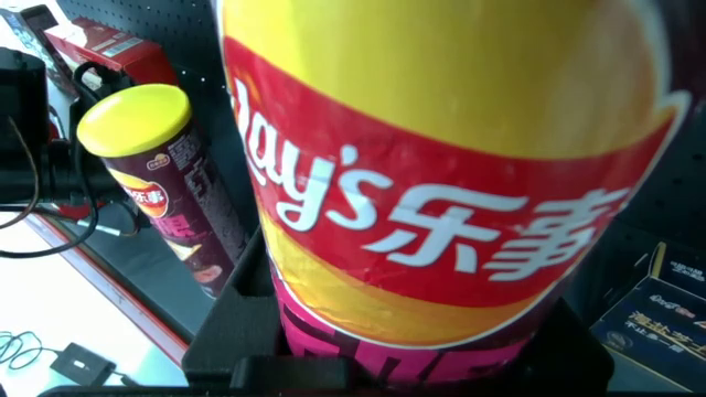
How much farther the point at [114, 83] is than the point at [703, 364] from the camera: 0.17 metres.
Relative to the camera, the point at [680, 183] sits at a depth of 0.28 metres.
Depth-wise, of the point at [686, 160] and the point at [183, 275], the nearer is the point at [686, 160].
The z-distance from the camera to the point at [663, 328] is 0.27 metres.
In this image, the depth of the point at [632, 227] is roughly 0.32 metres.
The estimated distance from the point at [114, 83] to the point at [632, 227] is 0.58 metres.
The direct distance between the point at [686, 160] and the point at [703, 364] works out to 0.15 metres.
